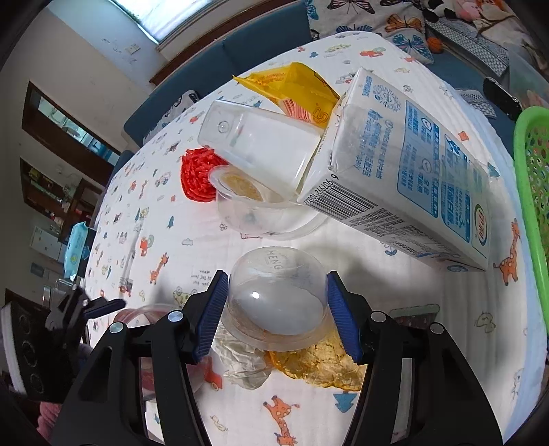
- Find a yellow wrapper. Give the pixel, then the depth in m.
- (294, 85), 0.10 m
